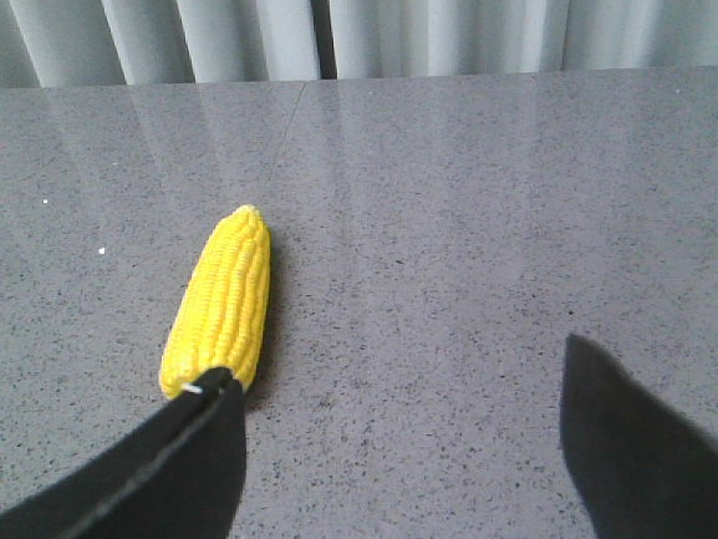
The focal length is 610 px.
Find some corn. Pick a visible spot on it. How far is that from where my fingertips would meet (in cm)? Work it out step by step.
Where the fingertips would meet: at (410, 406), depth ~ 11.7 cm
Corn: at (222, 304), depth ~ 35.2 cm
Forward = object depth - fingertip depth = 35.2 - 11.7 = 23.5 cm
Right of the fingertips ~ -10.2 cm
Down from the fingertips ~ 0.6 cm
Total distance = sqrt(forward**2 + right**2 + down**2) = sqrt(23.5**2 + (-10.2)**2 + 0.6**2) = 25.6 cm
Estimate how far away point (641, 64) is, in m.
0.746
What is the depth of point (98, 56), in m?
0.760
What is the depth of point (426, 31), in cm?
72.3
